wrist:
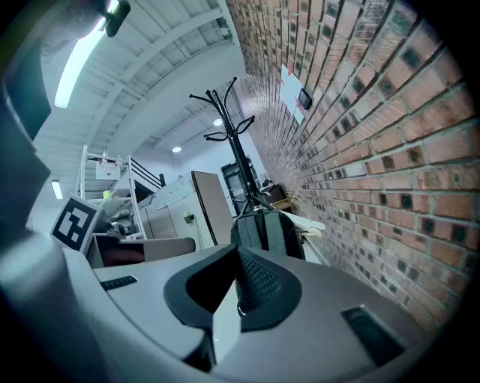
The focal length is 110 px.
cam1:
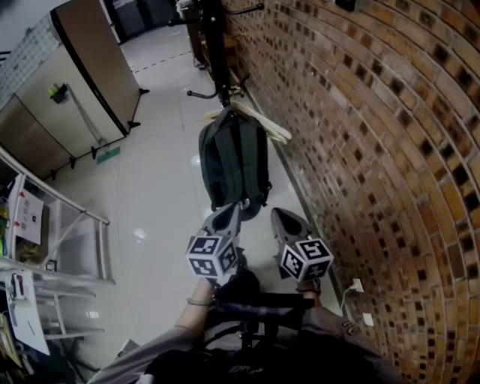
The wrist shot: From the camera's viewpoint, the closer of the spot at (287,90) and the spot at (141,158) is the spot at (287,90).
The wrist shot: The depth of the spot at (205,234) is 5.9 feet.
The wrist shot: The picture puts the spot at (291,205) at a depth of 5.5 feet.
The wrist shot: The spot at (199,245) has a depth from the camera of 6.0 feet.
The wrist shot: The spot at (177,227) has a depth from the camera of 6.5 feet.
